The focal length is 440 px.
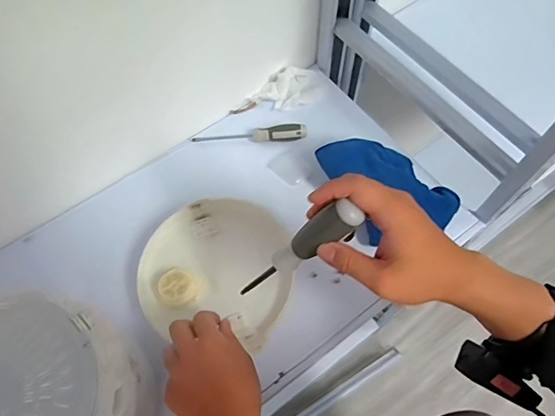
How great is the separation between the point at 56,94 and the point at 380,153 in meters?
0.507

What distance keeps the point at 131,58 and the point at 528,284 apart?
645 millimetres

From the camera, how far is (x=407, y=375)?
141.2 centimetres

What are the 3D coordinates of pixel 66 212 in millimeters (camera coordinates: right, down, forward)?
(-339, 7, 704)

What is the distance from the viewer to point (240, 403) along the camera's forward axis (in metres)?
0.423

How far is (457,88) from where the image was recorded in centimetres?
66.0

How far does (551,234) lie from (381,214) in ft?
5.338

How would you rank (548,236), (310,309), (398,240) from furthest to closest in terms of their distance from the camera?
(548,236) → (310,309) → (398,240)

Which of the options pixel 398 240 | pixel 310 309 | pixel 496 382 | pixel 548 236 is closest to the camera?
pixel 398 240

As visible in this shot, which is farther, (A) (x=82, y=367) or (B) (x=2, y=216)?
(B) (x=2, y=216)

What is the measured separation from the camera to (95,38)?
689mm

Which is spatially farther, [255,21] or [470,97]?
[255,21]

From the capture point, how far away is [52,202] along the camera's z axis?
70.0 cm

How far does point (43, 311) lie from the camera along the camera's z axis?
41.2 centimetres

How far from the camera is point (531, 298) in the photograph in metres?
0.363

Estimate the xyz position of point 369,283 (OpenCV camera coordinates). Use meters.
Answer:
(0.074, 0.061, 0.358)

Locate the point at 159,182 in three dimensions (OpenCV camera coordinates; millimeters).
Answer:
(-195, -41, 721)

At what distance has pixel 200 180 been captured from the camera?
28.61 inches

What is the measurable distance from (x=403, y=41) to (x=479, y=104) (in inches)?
6.29

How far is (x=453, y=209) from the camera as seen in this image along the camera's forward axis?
622 mm

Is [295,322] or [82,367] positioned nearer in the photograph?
[82,367]

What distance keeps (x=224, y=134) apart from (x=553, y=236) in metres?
1.469

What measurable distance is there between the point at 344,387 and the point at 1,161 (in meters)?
1.213
